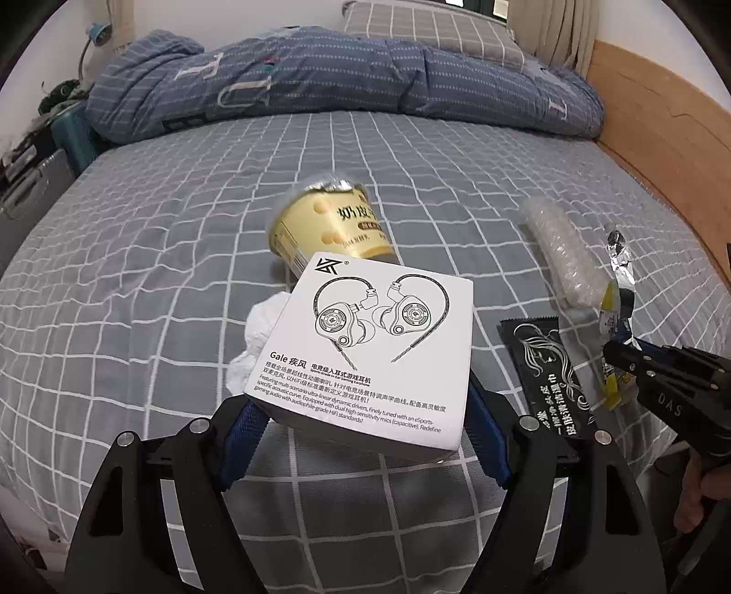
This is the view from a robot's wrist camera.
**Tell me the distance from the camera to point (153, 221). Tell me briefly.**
Somewhere near 27.6 cm.

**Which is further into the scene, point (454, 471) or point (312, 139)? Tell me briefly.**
Point (312, 139) is further away.

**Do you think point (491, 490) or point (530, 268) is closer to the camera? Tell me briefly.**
Point (491, 490) sits closer.

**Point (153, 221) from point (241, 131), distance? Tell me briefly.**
Around 37.4 cm.

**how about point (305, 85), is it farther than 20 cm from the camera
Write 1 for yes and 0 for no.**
1

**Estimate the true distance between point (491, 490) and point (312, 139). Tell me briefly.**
Looks like 55.8 cm.

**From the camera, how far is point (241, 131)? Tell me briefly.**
The camera is 51.7 cm from point (241, 131).

